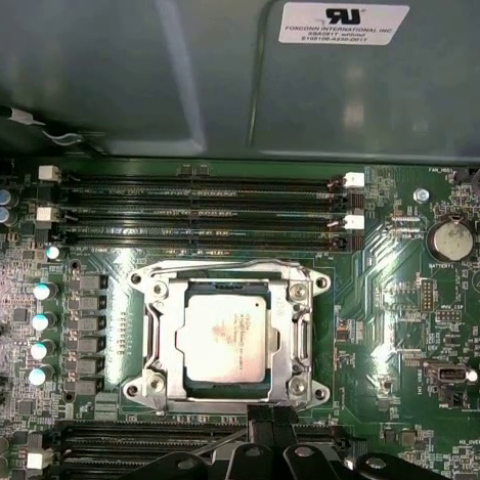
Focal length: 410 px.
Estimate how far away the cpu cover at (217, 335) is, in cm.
20.1
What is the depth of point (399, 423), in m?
0.20
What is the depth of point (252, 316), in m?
0.20
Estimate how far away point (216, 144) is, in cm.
19.6
